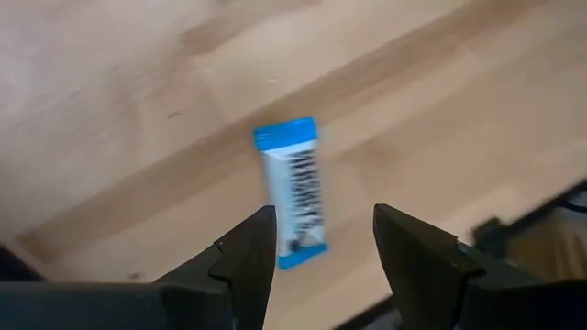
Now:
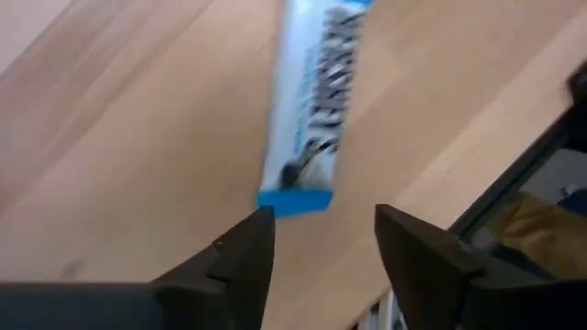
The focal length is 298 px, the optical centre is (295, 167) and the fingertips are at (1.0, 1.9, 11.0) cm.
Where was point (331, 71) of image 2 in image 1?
[303, 184]
